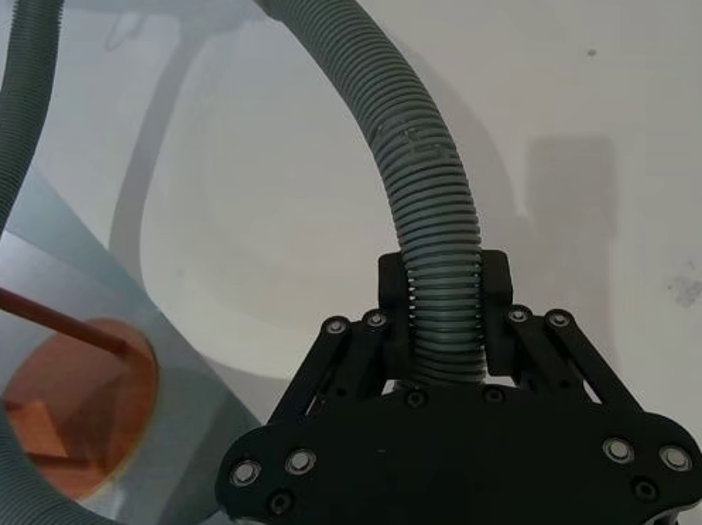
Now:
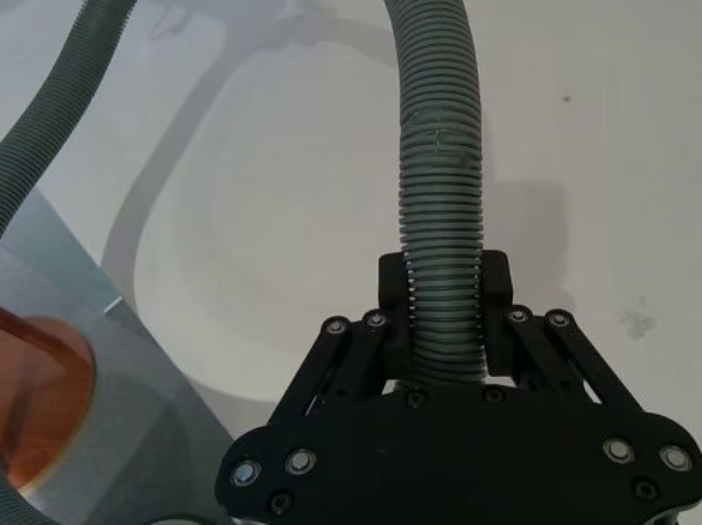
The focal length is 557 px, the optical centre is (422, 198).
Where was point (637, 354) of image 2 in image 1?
[690, 323]
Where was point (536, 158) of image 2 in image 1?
[563, 120]
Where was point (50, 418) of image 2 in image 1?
[121, 414]
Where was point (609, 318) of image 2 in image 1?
[656, 285]
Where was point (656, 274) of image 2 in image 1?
out of view
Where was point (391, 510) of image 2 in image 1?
on the gripper
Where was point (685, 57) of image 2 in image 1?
out of view
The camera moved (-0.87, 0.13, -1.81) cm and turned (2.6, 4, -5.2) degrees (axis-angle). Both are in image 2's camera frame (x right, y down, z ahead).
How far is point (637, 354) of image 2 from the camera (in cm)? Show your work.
Match in image 1: (690, 323)
Lens distortion: small
With the camera's turn undone = (690, 323) rotated by (-2.6, -4, 5.2) degrees = (633, 367)
Shift in y = 367 - 354 = 13 px
Pixels from centre = 367 - 198 = 169 px
Depth = (focal length * move down - pixels from centre * move ahead) / shift = (557 * 0.13 - 169 * (-1.81)) / 13 = (72.41 - (-305.89)) / 13 = 378.3 / 13 = 29.1 cm
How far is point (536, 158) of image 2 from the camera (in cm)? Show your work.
Match in image 1: (563, 120)
Lens distortion: small
With the camera's turn undone = (563, 120) rotated by (-2.6, -4, 5.2) degrees = (527, 158)
Shift in x = 527 - 536 = -9 px, too small to triangulate
Depth: about 37.4 cm
